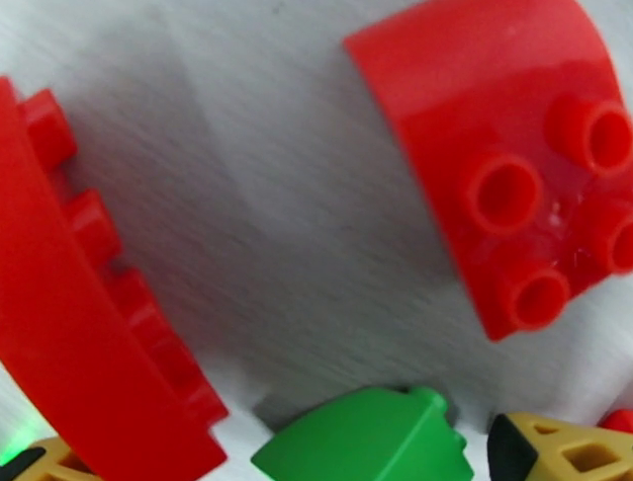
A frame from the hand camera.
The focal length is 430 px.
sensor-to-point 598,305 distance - 7.7 cm
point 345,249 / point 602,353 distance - 7.1 cm
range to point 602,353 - 8.3 cm
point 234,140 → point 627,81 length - 7.4 cm
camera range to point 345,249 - 7.2 cm
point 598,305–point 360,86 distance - 6.9 cm
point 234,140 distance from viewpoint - 6.5 cm
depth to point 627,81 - 5.9 cm
